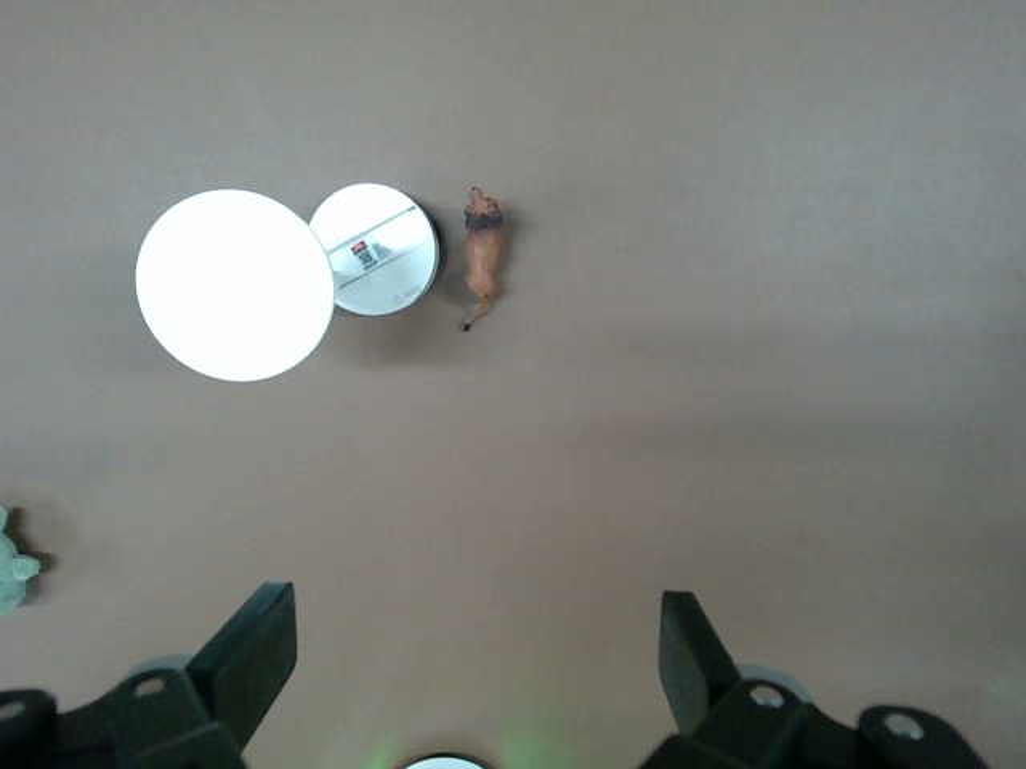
Q: Check whether the width of the white round disc at (x=233, y=271) is under 20 cm. True or false?
A: True
Q: What's the z-distance of the white round disc at (x=233, y=271) from the camera, in cm?
A: It's 38.3 cm away.
